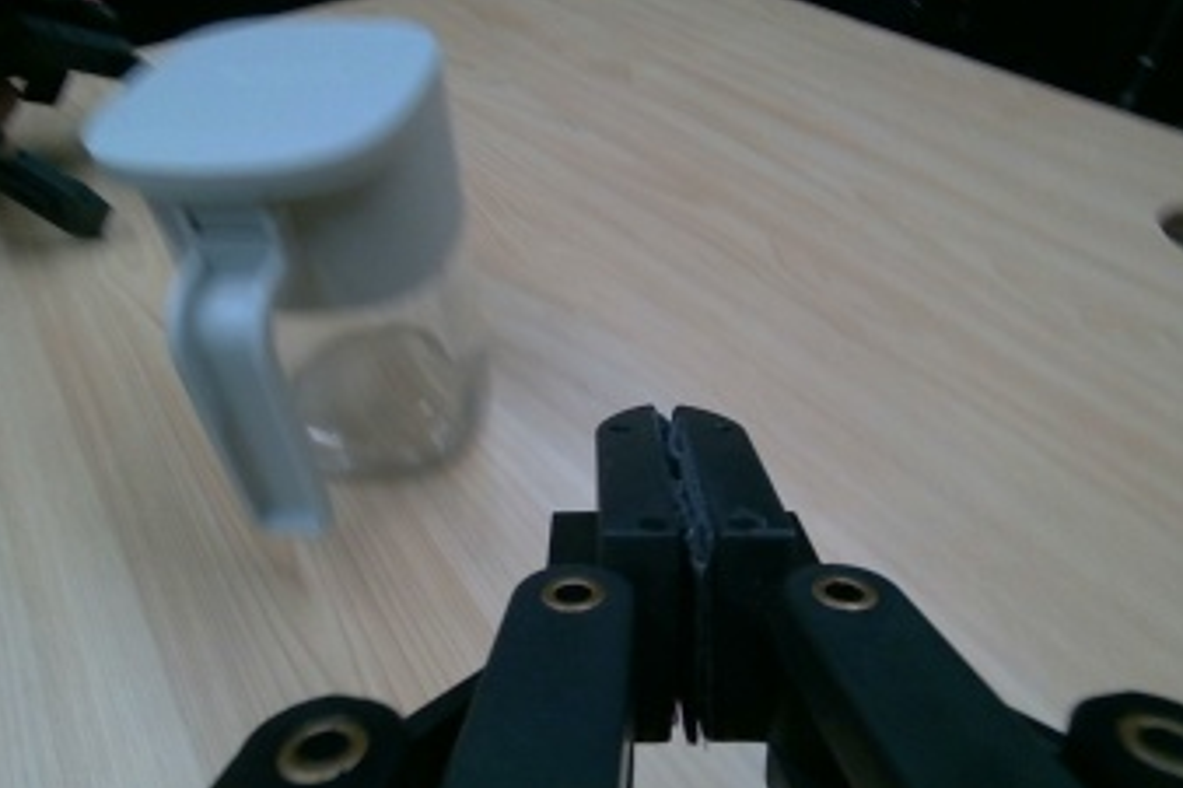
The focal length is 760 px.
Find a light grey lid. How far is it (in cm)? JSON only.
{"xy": [264, 113], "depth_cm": 16.6}
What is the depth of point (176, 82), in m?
0.179
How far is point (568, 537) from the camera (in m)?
0.092
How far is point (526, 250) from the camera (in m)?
0.331
